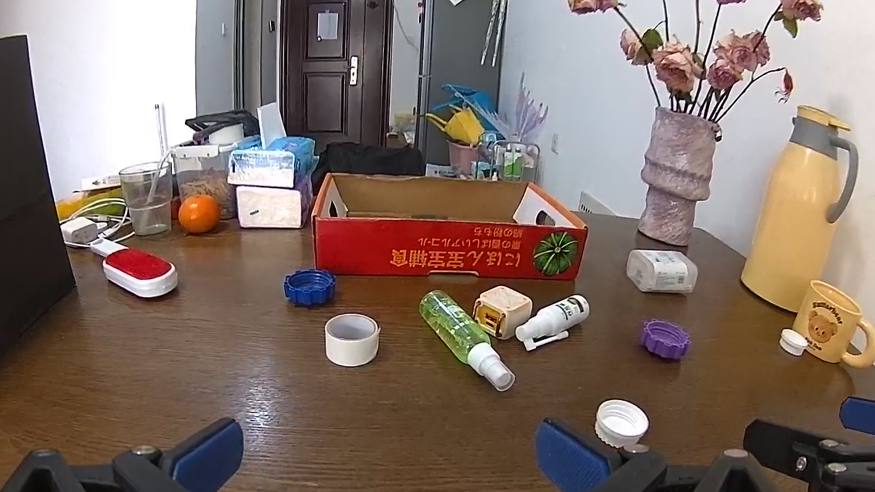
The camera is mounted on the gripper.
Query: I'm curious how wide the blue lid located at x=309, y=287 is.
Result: 2.1 inches
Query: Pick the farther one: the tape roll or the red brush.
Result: the red brush
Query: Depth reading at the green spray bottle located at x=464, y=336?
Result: 15.1 inches
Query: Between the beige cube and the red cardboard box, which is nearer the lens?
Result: the beige cube
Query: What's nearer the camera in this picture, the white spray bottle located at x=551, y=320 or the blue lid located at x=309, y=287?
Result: the white spray bottle
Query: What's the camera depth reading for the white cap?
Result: 12.1 inches
